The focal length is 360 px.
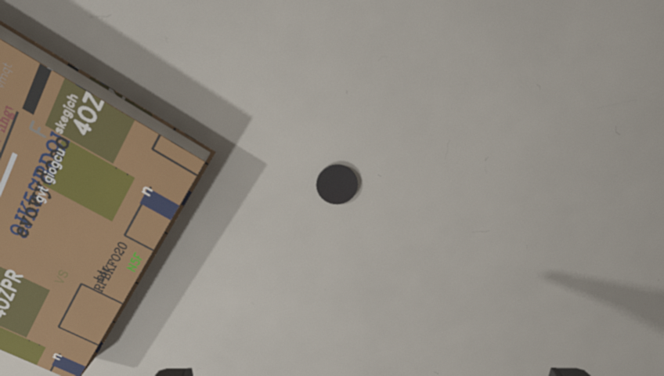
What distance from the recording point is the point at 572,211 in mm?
199

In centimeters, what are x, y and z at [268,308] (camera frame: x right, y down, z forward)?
(-3.8, 7.2, 21.7)

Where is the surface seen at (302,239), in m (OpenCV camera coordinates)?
(-0.016, 0.028, 0.202)

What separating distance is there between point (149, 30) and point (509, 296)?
0.238 meters

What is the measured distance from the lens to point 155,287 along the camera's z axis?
21.0 centimetres

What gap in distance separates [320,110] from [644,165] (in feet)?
0.564

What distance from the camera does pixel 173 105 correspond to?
0.176 m

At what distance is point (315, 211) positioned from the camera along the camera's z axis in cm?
19.6

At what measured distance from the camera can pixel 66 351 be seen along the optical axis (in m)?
0.201

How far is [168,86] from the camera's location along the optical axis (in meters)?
0.173

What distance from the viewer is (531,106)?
0.180 meters

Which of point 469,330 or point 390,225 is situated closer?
point 390,225

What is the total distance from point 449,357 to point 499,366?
0.114 ft

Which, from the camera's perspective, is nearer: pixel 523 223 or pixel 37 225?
pixel 37 225

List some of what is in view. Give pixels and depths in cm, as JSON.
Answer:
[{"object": "coin", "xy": [337, 184], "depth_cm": 18.9}]

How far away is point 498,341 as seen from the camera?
22.8 cm

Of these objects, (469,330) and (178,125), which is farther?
(469,330)

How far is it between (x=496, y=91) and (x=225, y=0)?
0.133m
